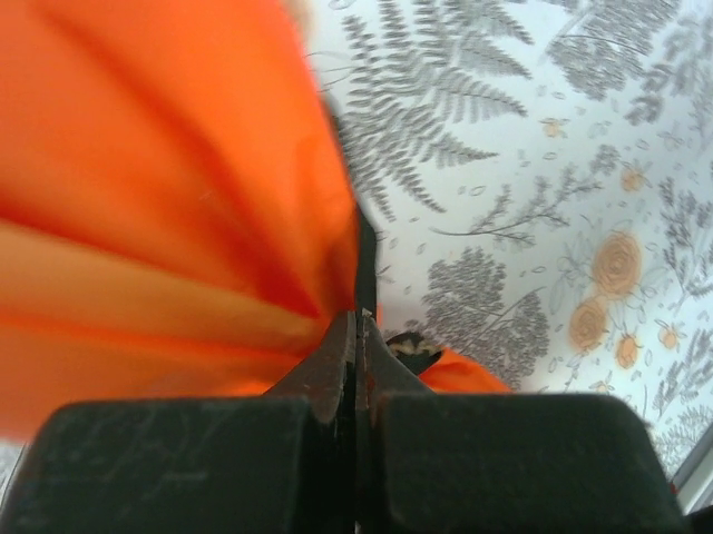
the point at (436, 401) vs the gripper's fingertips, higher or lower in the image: Lower.
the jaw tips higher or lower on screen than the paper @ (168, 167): Lower.
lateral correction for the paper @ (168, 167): 6 cm to the left.
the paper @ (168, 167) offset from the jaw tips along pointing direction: 3 cm.
